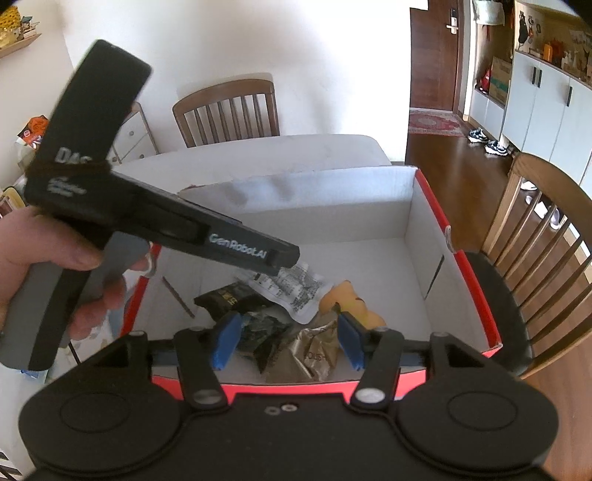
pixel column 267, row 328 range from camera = 10.5 in
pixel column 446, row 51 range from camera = 74.7 in
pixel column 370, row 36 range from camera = 33.1 in
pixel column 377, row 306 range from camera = 11.3 in
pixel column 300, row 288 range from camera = 11.8 in
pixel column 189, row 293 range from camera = 12.0 in
